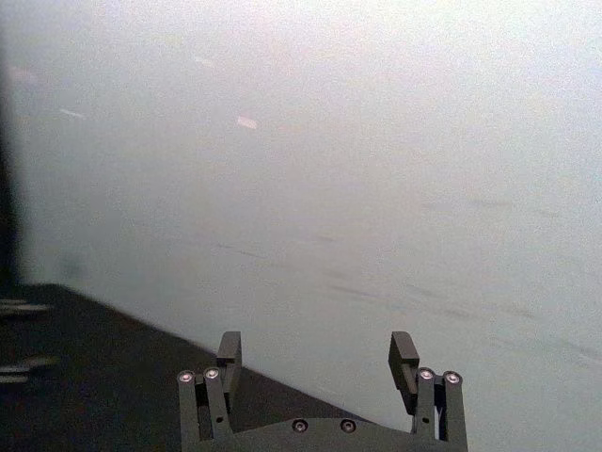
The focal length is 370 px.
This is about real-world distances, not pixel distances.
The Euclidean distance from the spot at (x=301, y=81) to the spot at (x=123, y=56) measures 352 mm.
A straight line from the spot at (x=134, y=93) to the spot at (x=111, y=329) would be 407 mm long.
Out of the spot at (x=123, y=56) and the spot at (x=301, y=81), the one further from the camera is the spot at (x=123, y=56).
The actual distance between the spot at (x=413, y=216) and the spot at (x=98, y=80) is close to 597 mm.
